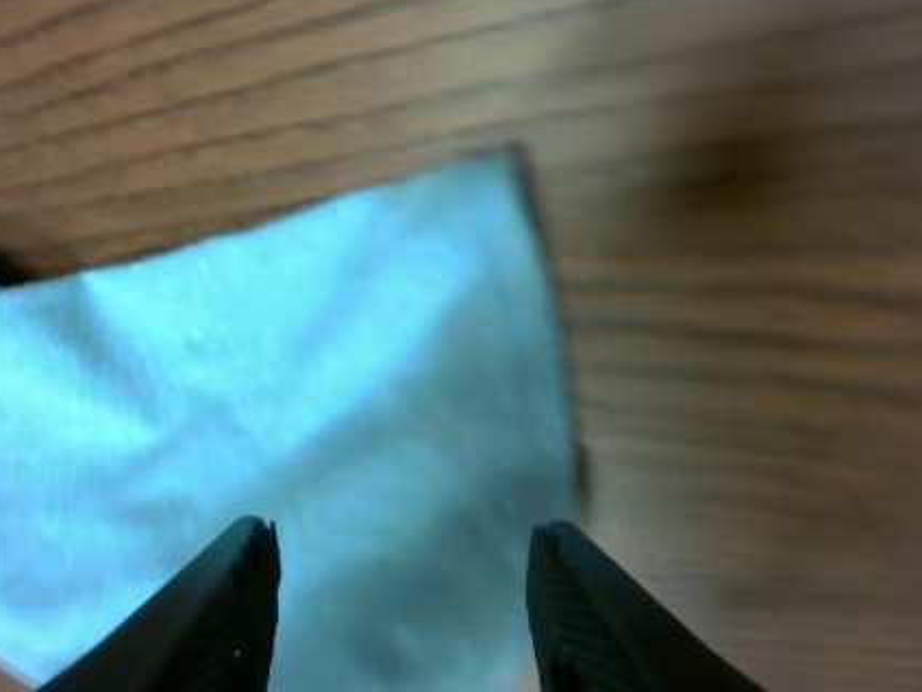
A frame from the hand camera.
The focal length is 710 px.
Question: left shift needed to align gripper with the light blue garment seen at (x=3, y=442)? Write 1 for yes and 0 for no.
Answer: 1

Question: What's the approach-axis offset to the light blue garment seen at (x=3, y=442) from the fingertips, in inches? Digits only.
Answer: 3.3

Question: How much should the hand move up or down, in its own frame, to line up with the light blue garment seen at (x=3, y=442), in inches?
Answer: down: 1.7

